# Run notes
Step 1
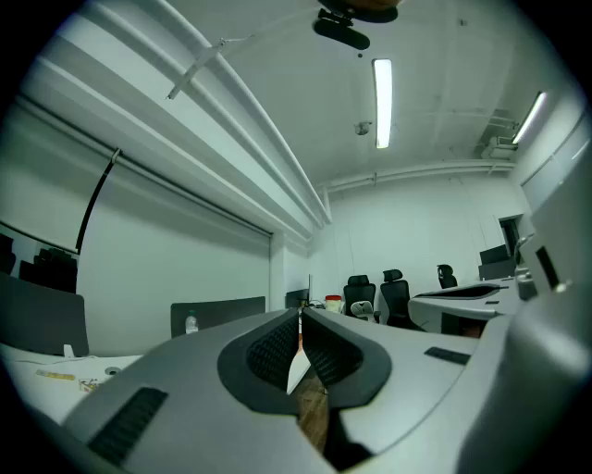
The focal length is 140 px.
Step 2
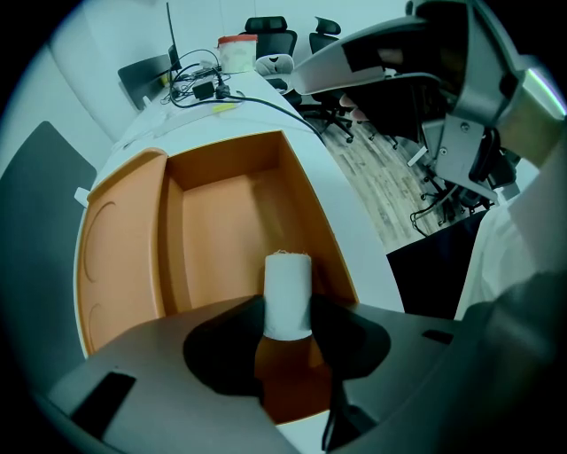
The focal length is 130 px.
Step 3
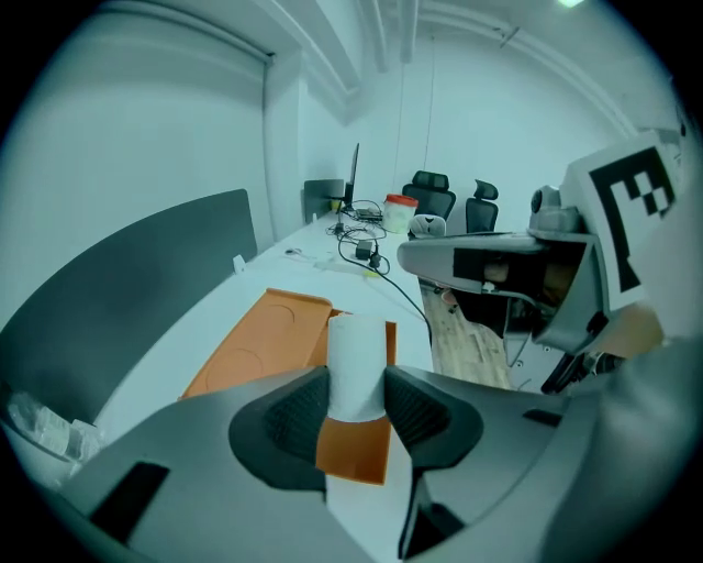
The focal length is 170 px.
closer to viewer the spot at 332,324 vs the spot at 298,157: The spot at 332,324
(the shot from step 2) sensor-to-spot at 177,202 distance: 0.13 m
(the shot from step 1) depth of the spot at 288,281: 1.83 m
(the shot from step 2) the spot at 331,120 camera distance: 1.35 m
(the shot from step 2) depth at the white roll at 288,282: 0.09 m
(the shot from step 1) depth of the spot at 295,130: 1.81 m
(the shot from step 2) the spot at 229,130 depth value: 0.21 m
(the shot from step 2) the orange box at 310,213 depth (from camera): 0.12 m
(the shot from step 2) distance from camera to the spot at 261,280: 0.12 m
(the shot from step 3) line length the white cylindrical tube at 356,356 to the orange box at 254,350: 0.20 m
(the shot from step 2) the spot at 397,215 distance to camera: 1.09 m
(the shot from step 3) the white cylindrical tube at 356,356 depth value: 0.09 m
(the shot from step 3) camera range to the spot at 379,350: 0.10 m
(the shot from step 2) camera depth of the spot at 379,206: 1.11 m
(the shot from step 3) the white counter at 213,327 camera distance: 0.31 m
